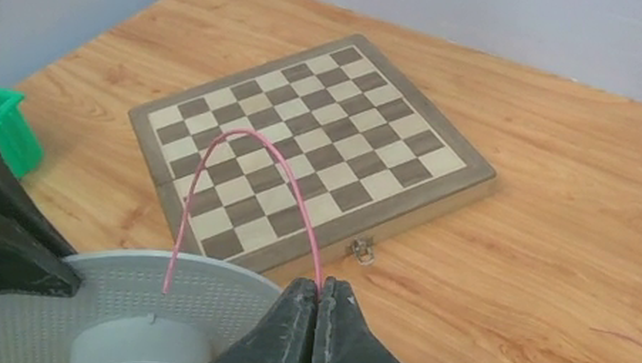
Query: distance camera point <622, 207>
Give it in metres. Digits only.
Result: 0.539
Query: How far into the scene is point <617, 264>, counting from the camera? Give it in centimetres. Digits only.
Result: 49.6
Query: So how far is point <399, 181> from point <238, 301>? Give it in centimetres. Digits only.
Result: 26.2
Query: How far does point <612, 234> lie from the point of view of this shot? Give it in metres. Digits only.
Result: 0.519
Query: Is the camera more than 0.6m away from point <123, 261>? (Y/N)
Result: N
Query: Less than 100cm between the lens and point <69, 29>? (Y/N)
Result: Y
